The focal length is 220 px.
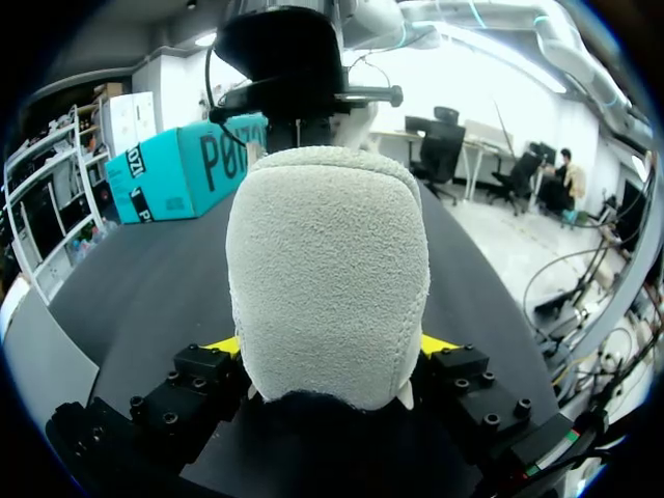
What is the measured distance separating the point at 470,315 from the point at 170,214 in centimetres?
45.0

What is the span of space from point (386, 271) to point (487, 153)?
10.280 feet

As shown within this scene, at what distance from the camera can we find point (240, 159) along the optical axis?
41.6 cm

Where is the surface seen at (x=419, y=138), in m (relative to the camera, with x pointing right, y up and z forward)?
(0.963, 1.311, 2.074)

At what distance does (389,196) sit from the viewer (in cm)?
5.9

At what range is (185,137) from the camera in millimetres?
244

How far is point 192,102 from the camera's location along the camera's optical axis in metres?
2.32

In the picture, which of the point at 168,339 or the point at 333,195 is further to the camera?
the point at 168,339

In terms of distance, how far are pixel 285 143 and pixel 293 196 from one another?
4.00 inches

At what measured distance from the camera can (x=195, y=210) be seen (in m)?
0.30

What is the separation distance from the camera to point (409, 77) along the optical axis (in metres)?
2.11

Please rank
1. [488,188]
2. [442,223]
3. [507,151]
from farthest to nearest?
[488,188] > [507,151] > [442,223]

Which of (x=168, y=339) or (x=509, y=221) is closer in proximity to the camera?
(x=168, y=339)

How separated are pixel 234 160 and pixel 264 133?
17.2 centimetres

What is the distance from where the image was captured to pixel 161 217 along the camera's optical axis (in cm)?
31.4

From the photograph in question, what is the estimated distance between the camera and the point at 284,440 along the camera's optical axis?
0.08 meters

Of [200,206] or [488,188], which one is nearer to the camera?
[200,206]

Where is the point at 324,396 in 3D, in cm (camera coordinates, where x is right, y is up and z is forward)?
(-0.3, -4.9, 6.5)

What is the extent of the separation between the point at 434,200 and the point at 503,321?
0.26 meters

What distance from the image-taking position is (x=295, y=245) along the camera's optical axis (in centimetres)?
6.0

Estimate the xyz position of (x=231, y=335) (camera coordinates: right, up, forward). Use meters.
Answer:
(-0.073, -0.058, 0.139)

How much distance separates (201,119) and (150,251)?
11.883ft

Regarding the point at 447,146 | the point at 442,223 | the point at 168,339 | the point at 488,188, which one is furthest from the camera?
the point at 488,188
